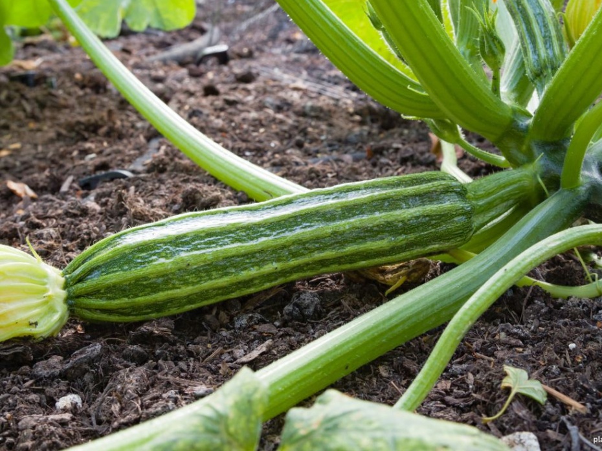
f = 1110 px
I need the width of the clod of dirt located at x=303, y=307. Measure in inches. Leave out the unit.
0.6

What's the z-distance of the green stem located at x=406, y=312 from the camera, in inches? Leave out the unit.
21.4

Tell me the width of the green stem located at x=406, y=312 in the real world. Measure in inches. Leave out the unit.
0.8

